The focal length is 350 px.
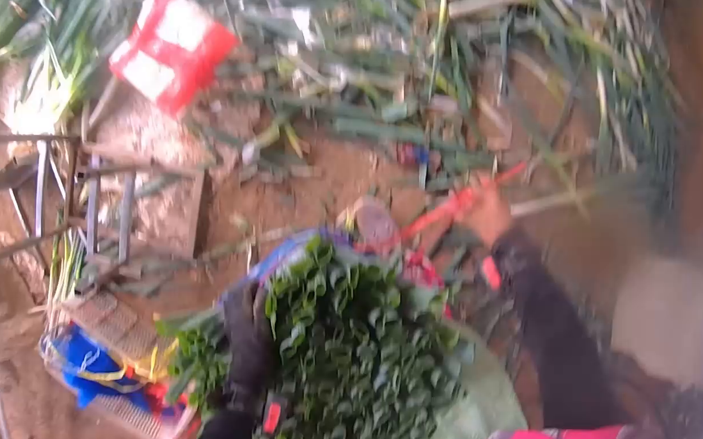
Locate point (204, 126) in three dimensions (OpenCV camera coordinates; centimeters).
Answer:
(-45.0, -28.0, 98.9)

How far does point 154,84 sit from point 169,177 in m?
0.376

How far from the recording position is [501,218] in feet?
1.647

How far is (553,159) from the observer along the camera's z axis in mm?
1109

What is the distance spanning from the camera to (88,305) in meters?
0.962

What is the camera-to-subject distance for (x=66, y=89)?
2.663 feet

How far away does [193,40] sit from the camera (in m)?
0.707

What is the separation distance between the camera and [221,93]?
96.8 cm

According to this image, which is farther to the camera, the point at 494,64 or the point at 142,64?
the point at 494,64

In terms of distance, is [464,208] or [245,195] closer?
[464,208]

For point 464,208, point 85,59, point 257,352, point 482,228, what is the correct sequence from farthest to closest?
point 85,59, point 464,208, point 482,228, point 257,352

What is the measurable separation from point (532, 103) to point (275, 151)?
87.4 cm

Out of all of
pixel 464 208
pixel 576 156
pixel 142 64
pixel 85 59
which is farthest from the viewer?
pixel 576 156

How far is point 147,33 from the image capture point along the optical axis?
27.60 inches

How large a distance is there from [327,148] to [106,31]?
32.39 inches

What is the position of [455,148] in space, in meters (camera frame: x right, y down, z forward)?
(0.336, -0.223, 1.082)

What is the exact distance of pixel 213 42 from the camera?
2.345 feet

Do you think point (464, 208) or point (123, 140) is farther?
point (123, 140)

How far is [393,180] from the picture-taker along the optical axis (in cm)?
106.8

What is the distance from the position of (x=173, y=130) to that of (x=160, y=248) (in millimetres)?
398

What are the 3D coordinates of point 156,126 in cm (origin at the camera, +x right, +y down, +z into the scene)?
(-63.1, -29.2, 98.9)

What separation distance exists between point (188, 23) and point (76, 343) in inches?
43.18

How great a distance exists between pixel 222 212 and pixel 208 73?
1.509 ft
